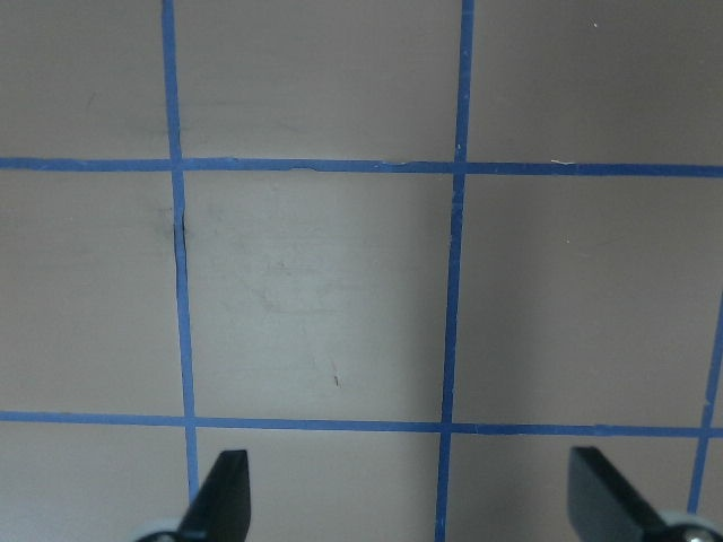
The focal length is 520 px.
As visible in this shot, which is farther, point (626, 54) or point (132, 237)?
point (132, 237)

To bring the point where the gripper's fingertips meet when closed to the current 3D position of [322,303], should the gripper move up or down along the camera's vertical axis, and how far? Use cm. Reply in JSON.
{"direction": "up", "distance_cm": 2.9}

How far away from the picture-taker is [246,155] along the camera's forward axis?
442 mm

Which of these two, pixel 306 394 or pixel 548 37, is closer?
pixel 548 37

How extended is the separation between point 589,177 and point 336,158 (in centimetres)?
21.4

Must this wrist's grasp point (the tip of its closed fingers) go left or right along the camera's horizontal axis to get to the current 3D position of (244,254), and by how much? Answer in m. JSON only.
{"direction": "left", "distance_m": 0.119}

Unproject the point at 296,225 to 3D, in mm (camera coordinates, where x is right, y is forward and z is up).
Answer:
(-61, 453, 39)

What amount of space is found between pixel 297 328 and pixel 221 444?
0.452 feet

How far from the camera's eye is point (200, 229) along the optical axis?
0.455 meters

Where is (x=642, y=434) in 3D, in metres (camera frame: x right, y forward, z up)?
(0.257, 0.485, -0.153)

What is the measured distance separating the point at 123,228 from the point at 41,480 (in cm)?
26.8

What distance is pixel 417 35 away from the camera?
1.380 feet

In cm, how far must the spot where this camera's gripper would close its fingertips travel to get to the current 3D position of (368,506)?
38.5

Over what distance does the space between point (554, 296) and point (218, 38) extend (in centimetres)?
35.7

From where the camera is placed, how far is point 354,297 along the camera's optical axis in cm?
46.4

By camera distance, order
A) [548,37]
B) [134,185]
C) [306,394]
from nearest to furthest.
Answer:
[548,37]
[134,185]
[306,394]

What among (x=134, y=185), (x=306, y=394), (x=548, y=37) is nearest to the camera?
(x=548, y=37)

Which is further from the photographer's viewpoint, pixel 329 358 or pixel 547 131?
pixel 329 358

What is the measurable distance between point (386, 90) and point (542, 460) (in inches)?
14.36

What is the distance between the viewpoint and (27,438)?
19.62 inches

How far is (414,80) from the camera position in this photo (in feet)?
1.402

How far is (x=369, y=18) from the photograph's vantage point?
1.374ft

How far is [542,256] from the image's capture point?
1.489 ft

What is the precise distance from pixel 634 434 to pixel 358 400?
25.8cm

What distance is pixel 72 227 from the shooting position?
457mm

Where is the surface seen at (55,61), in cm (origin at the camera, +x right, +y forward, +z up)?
(-25.6, 43.0, 17.2)

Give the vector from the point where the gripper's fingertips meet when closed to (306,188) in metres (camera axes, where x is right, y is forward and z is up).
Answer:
(-0.063, 0.286, 0.129)
